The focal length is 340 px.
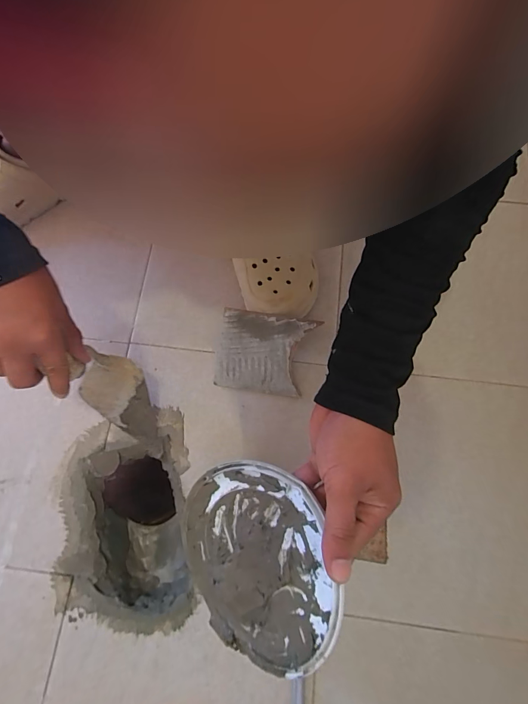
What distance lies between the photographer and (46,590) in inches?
16.19

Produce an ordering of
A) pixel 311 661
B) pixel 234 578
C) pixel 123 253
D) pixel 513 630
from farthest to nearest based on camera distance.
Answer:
pixel 123 253
pixel 513 630
pixel 234 578
pixel 311 661

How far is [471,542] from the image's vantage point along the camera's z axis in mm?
406

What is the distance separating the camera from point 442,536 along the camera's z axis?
41.3cm

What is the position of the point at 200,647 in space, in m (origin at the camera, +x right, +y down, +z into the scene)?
(-0.073, 0.338, 0.393)

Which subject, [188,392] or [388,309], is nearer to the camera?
[388,309]

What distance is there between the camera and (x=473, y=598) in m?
0.389

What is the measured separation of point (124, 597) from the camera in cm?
42.1

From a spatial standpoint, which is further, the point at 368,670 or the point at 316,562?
the point at 368,670

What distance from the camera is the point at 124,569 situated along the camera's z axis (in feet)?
1.478

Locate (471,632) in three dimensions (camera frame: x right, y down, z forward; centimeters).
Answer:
(23.1, 31.2, 38.1)

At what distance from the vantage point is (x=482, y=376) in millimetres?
462

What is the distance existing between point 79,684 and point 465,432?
548 millimetres

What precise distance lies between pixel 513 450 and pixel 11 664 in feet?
2.130

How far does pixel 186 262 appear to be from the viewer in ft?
1.752

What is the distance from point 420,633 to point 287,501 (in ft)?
0.869

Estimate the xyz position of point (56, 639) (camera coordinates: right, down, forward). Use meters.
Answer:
(-0.239, 0.333, 0.397)

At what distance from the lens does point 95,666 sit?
39.2cm

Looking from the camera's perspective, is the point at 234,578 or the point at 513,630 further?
the point at 513,630

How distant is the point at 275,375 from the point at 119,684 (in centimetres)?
39.5

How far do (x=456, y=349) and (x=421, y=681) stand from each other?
38.7cm

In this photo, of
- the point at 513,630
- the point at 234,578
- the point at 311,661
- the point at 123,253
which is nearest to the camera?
the point at 311,661

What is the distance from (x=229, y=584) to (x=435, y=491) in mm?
275
